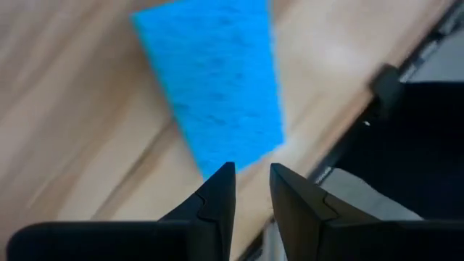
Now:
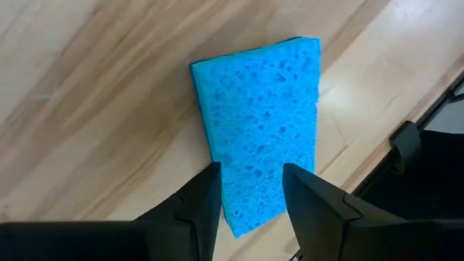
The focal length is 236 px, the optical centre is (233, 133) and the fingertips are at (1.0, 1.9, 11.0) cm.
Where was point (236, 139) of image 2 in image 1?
[191, 88]
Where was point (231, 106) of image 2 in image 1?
[180, 57]
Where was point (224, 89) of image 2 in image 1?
[170, 41]
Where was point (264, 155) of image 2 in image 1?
[226, 104]
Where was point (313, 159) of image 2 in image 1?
[283, 107]
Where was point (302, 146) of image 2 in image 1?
[266, 94]
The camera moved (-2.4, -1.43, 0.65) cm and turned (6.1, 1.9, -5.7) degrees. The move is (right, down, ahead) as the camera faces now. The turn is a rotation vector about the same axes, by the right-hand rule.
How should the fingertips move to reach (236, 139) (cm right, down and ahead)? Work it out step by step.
Match in image 1: (191, 88)
Lens distortion: small
Without the rotation = (191, 88) rotated by (-6.1, -1.9, 5.7) degrees = (187, 109)
Shift in x = 187 - 236 = -49 px
Pixels from centre = 187 - 233 = -46 px
Depth = (focal length * move right - pixels from centre * move ahead) / shift = (236 * (-2.4) - (-46) * 0.65) / (-49) = (-566.4 - (-29.9)) / (-49) = -536.5 / (-49) = 10.9 cm
Right of the camera = (x - centre x) * depth / focal length = (236 - 233) * 10.9 / 236 = 0.1 cm
Down from the camera = (y - centre y) * depth / focal length = (139 - 133) * 10.9 / 236 = 0.3 cm
From the fingertips = (right, down, depth) - fingertips = (0.1, 0.3, 10.9) - (1.0, 1.9, 11.0) = (-0.9, -1.6, -0.1) cm
Would the fingertips close on that exact spot? maybe
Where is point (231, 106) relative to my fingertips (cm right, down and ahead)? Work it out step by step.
Match in image 1: (180, 57)
Lens distortion: small
Without the rotation = (180, 57) rotated by (-6.1, -1.9, 5.7) degrees = (180, 78)
Shift in x = 180 - 231 = -51 px
Pixels from centre = 180 - 233 = -53 px
Depth = (focal length * move right - pixels from centre * move ahead) / shift = (236 * (-2.4) - (-53) * 0.65) / (-51) = (-566.4 - (-34.45)) / (-51) = -531.95 / (-51) = 10.4 cm
Right of the camera = (x - centre x) * depth / focal length = (231 - 233) * 10.4 / 236 = -0.1 cm
Down from the camera = (y - centre y) * depth / focal length = (106 - 133) * 10.4 / 236 = -1.2 cm
From the fingertips = (right, down, depth) - fingertips = (-0.1, -1.2, 10.4) - (1.0, 1.9, 11.0) = (-1.1, -3.1, -0.6) cm
Would the fingertips close on that exact spot? no
